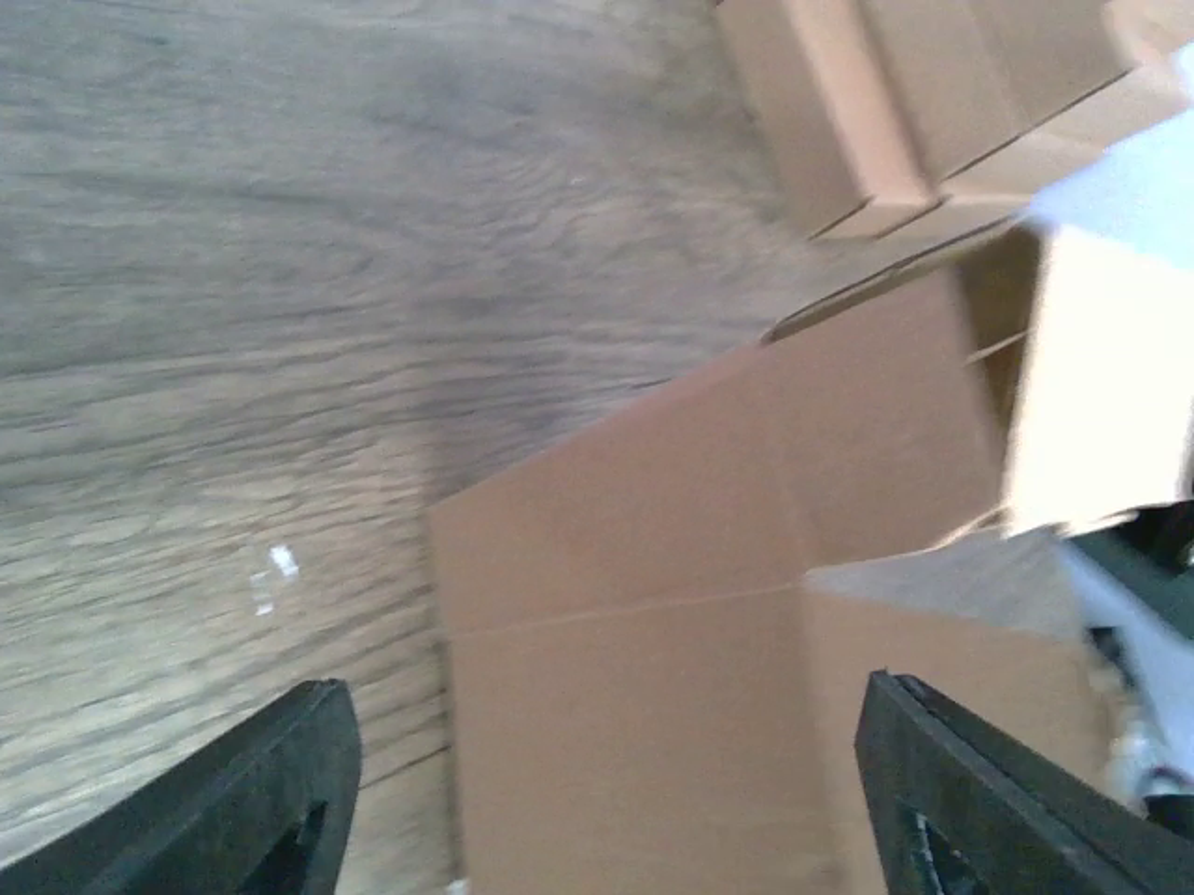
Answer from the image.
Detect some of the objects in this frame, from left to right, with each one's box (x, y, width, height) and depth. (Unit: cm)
1. open cardboard box: [431, 229, 763, 666], 17.7 cm
2. brown cardboard box: [716, 0, 219, 237], 47.9 cm
3. brown cardboard box: [862, 0, 323, 194], 48.0 cm

